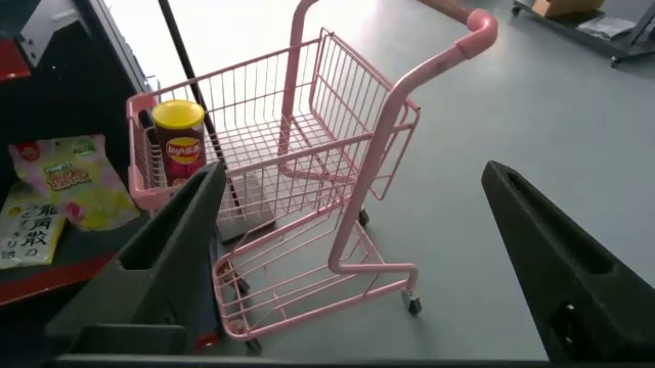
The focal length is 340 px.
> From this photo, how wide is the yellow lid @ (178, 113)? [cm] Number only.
6.7
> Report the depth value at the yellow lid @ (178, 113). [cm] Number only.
47.9
